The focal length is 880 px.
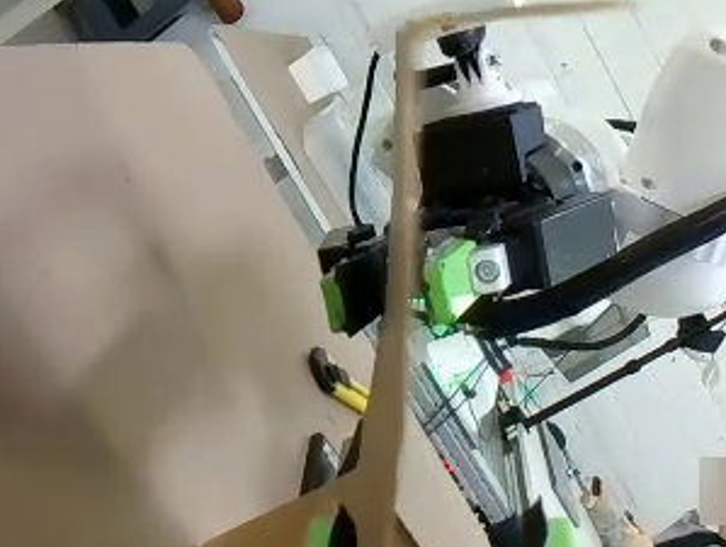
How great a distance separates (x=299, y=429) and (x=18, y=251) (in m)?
0.26

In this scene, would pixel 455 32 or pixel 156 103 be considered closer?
pixel 455 32

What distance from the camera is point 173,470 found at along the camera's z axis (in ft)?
1.30

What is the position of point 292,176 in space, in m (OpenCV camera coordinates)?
(-0.127, -0.175, 1.581)

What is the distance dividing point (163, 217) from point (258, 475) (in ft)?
0.56

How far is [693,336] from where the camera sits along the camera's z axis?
7.201ft

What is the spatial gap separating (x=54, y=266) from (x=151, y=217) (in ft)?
0.43

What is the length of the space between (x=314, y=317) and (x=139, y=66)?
0.804 feet

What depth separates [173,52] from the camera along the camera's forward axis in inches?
28.37

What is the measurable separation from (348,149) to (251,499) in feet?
4.96

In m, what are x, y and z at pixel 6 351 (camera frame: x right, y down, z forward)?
(-0.139, 0.030, 0.324)

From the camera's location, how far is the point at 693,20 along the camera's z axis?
3028mm

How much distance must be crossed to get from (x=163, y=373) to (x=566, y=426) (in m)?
3.32

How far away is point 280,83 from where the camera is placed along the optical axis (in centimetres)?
182.6

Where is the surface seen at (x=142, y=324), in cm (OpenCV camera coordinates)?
(-11.4, 2.6, 44.3)

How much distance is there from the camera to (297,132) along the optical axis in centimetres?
173.2

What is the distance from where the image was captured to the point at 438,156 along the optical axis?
1.381 ft

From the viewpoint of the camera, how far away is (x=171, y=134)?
2.028 ft

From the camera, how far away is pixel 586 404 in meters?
3.53
